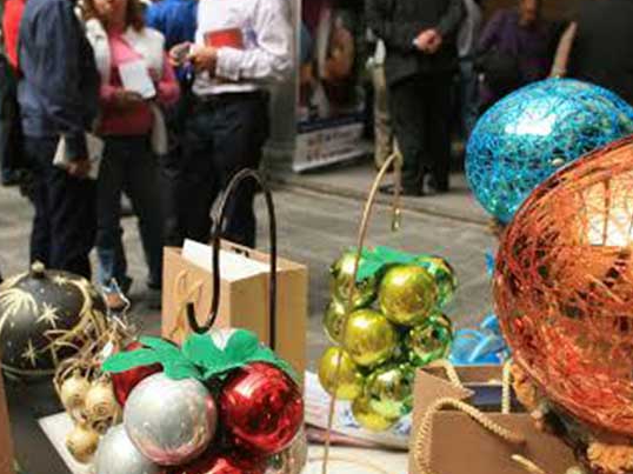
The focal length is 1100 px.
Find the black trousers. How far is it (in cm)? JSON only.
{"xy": [220, 160], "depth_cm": 443.3}
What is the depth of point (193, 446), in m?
1.310
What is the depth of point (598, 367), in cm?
113.5
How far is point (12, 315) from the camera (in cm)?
201.4
